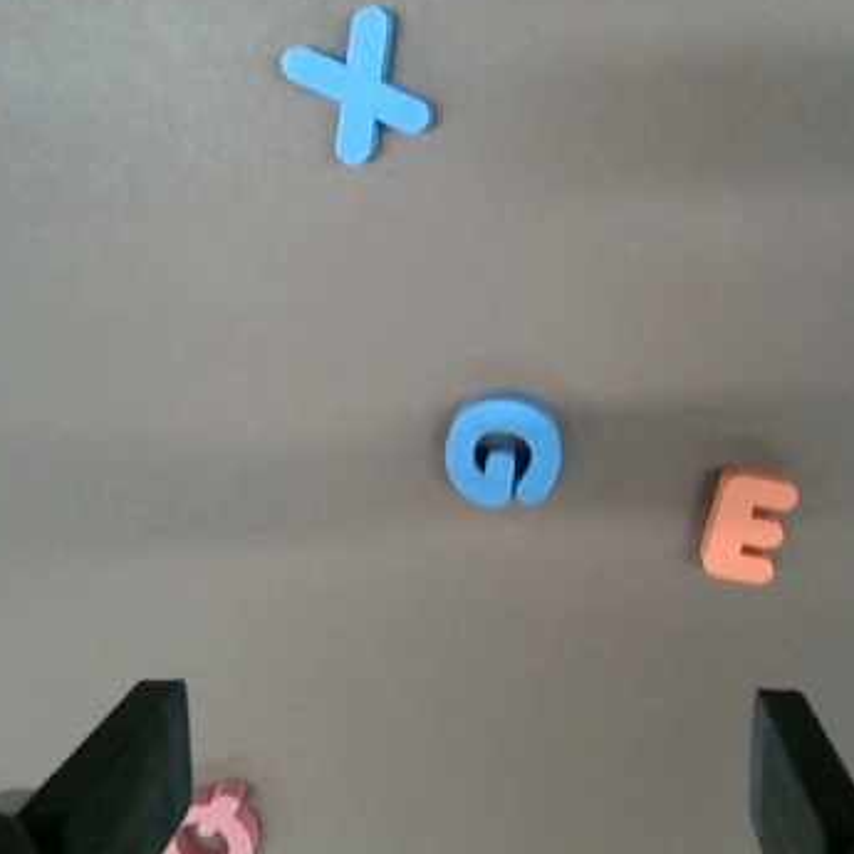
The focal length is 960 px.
the blue letter at x=506, y=454 lateral offset from jaws = right by 0.3 cm
the blue letter at x=506, y=454 z distance from camera = 26.4 cm
fingers-to-blue letter at x=506, y=454 vertical offset, gripper frame = up by 3.1 cm
